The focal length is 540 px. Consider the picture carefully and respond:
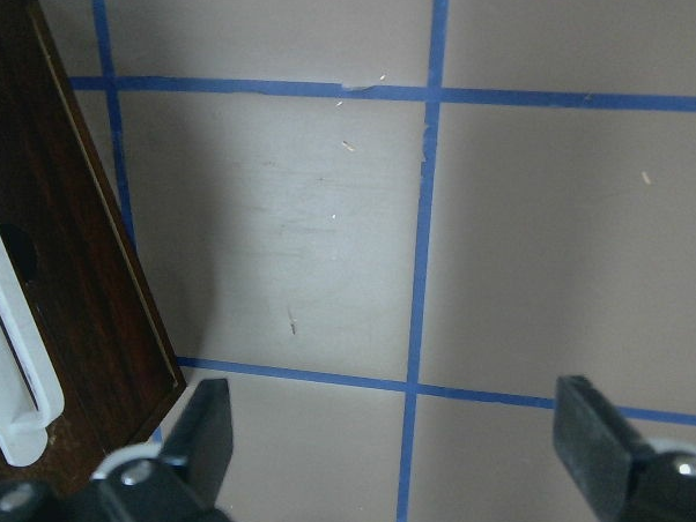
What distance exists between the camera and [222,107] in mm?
384

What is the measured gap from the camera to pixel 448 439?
458mm

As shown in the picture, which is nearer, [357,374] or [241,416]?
[357,374]

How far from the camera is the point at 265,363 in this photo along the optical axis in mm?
456

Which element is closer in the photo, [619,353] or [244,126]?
[244,126]

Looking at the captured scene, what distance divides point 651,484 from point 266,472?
452 mm

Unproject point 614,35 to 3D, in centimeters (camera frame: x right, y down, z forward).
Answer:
(16.5, -14.0, 33.3)

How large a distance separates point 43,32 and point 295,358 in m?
0.30

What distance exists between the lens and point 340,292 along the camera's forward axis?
42.2cm

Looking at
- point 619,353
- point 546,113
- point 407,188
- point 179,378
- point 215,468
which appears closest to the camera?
point 215,468

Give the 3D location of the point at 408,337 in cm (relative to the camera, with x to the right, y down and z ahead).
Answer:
(4.8, 6.1, 42.9)

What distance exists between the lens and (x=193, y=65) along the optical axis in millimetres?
378

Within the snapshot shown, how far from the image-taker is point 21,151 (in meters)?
0.34

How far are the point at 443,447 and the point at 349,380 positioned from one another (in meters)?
0.10

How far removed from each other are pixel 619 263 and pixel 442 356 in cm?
14.7

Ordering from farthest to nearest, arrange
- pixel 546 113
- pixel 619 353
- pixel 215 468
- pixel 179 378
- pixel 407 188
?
pixel 179 378, pixel 619 353, pixel 407 188, pixel 546 113, pixel 215 468

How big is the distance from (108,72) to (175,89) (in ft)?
0.16

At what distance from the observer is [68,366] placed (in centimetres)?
34.4

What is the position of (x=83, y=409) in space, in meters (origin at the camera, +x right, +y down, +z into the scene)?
(-0.170, 0.096, 0.350)

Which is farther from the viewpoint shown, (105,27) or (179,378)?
(179,378)

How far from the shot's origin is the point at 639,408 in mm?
425

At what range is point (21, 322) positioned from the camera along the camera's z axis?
0.27m

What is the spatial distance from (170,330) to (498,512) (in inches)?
12.87
